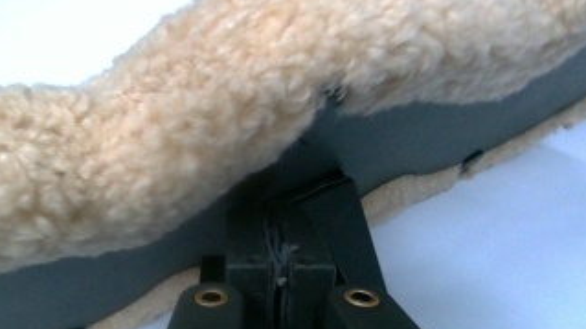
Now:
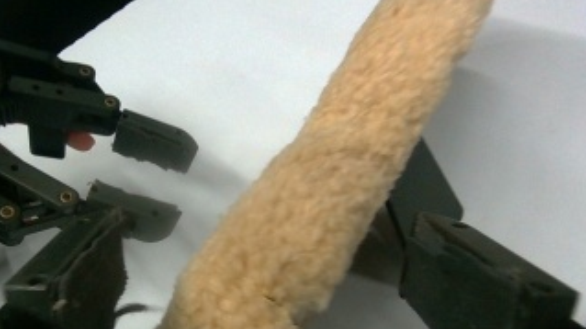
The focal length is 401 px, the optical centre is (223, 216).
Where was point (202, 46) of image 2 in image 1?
[67, 38]
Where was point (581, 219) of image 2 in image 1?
[453, 235]
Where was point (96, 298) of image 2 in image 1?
on the gripper
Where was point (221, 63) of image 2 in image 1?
[85, 56]
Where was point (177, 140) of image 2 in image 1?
moved
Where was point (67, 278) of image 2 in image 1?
on the gripper
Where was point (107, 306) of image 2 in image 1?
on the gripper
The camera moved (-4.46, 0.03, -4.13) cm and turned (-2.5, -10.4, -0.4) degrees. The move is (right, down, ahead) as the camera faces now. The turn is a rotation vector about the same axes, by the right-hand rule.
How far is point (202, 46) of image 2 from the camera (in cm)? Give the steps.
In image 1: (67, 38)
Lens distortion: small
With the camera's turn undone = (67, 38) rotated by (2.5, 10.4, 0.4) degrees = (145, 26)
Parallax in x = 145 - 202 = -57 px
Pixels from centre = 145 - 223 = -78 px
Depth = (focal length × move right - pixels from centre × move ahead) / parallax = (401 × (-4.46) - (-78) × (-4.13)) / (-57) = (-1788.46 - 322.14) / (-57) = -2110.6 / (-57) = 37.0 cm
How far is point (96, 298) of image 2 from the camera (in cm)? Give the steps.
In image 1: it moves with the camera, so can't triangulate
Estimated depth ≈ 8.1 cm
